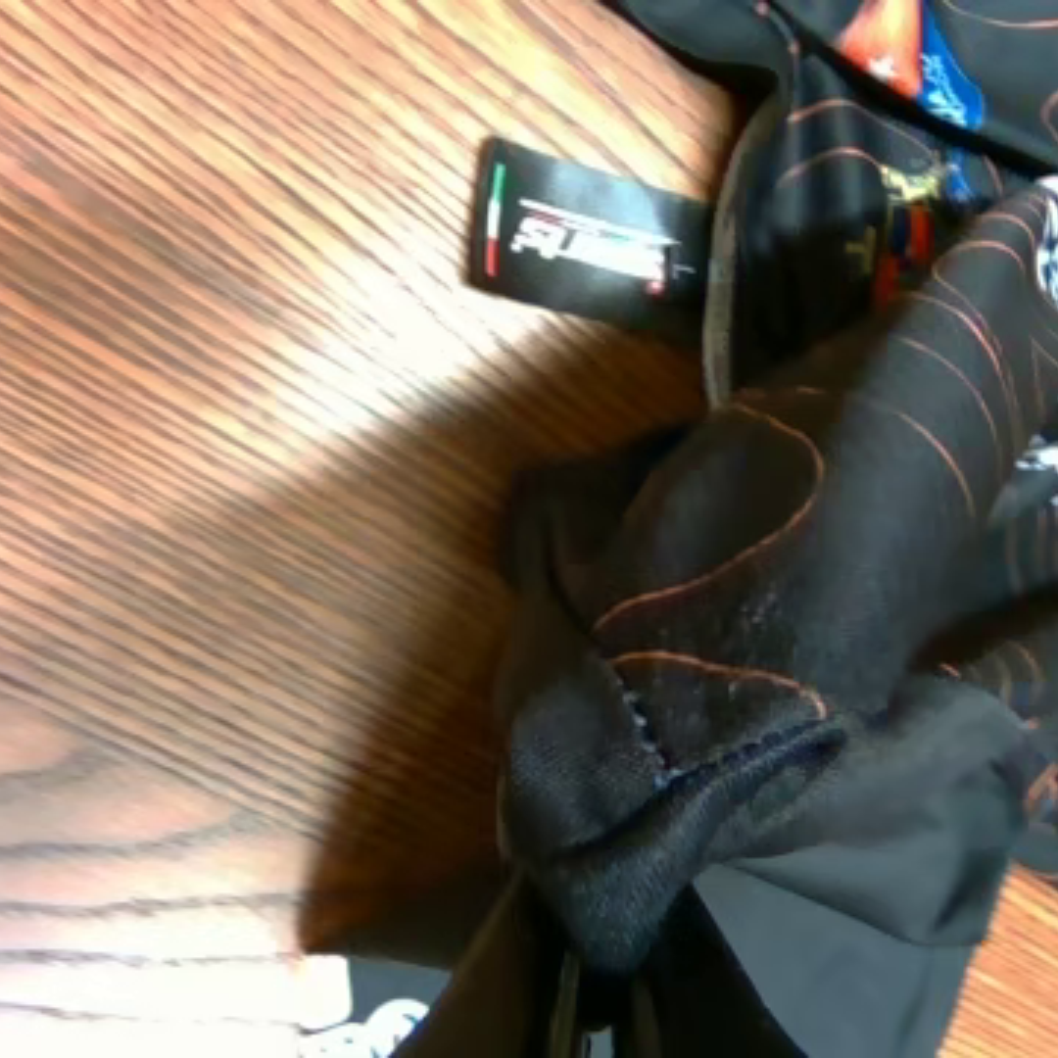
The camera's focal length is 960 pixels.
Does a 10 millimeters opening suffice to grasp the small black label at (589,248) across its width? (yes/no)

no

